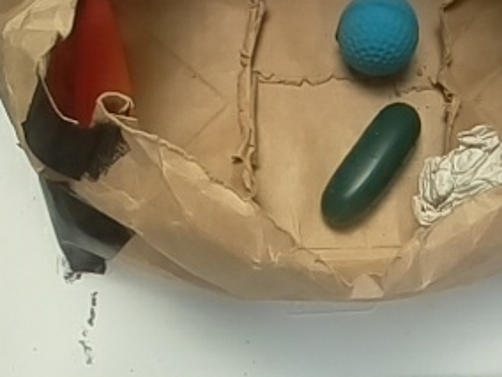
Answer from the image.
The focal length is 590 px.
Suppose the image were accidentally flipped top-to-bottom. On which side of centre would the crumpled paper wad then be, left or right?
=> right
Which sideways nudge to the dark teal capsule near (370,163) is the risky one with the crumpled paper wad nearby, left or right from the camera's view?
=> right
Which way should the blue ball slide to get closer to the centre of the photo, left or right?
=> left
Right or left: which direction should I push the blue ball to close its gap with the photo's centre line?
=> left
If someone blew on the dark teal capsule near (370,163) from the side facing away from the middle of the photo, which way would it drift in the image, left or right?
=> left
